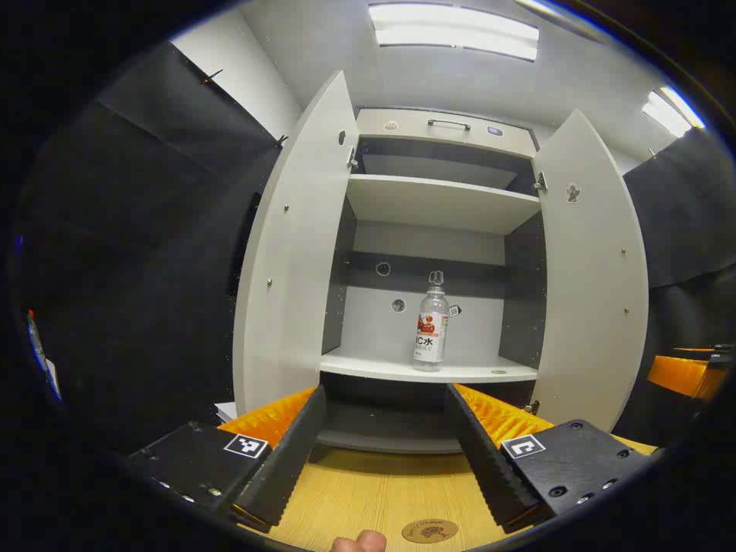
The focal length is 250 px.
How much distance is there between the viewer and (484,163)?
1.817 ft

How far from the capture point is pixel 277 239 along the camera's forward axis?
0.776ft

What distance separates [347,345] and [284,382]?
0.44 m

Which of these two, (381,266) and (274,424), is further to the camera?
(381,266)

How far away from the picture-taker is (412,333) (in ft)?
2.26

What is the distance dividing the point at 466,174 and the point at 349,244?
409mm

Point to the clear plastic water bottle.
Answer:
(432, 322)

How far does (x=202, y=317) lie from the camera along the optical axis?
2.510 feet

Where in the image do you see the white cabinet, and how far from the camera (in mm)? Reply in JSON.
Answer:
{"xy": [446, 126], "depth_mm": 510}

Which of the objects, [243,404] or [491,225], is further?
[491,225]

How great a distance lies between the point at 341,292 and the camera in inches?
25.55

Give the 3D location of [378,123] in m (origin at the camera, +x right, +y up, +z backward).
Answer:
(0.014, 0.446, -0.527)

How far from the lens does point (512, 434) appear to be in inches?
2.82

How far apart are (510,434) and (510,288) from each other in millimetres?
664

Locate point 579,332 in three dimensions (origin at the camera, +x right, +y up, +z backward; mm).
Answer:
(353, -108, -293)

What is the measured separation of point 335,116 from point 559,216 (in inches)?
18.63

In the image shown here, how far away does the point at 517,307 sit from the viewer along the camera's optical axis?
1.870ft

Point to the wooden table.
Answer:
[373,491]

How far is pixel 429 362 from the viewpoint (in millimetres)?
451

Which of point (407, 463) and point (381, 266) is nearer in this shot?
point (407, 463)

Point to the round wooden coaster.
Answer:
[429, 530]
